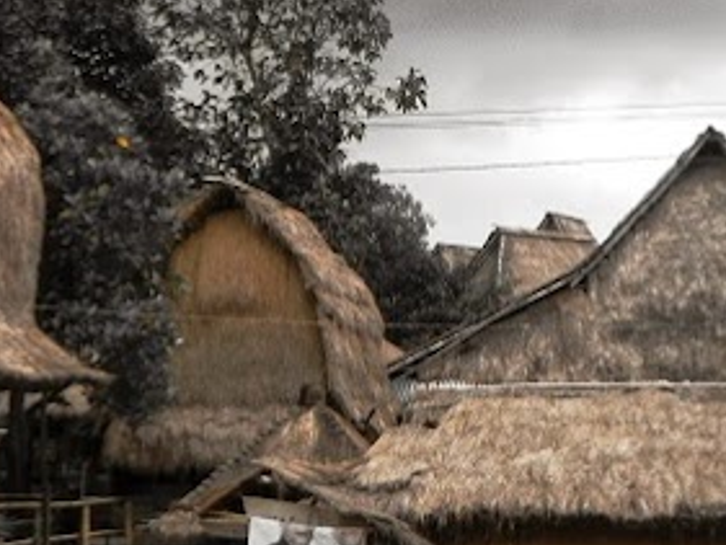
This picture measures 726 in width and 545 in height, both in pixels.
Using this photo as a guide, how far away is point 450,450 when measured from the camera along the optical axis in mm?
14345

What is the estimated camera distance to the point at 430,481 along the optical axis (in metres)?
14.0

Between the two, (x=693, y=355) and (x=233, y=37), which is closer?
(x=693, y=355)

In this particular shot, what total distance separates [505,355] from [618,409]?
179 centimetres

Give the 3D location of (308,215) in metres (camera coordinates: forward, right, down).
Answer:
(23.24, -0.90, -0.96)

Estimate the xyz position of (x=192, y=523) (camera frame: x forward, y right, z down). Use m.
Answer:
(14.66, -1.78, 2.62)

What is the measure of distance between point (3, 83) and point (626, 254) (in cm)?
913

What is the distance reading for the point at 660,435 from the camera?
14.0m

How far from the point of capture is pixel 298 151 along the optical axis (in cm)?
2337

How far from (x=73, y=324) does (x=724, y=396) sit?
799 cm

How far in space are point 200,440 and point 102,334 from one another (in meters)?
2.70

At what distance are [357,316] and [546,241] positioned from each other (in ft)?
32.4

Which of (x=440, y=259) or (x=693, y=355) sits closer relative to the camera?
(x=693, y=355)

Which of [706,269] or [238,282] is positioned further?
[238,282]

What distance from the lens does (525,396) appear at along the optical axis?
49.0ft

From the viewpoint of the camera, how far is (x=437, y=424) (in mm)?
14972

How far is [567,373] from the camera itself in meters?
15.7

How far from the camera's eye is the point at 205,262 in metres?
20.2

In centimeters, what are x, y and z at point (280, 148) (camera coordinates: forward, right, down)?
(2338, -139, -210)

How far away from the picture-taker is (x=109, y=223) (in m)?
17.3

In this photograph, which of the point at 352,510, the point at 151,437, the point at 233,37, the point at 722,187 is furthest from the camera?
the point at 233,37

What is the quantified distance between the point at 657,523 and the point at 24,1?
1197 cm

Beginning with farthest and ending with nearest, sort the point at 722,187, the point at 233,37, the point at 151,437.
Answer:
the point at 233,37, the point at 151,437, the point at 722,187
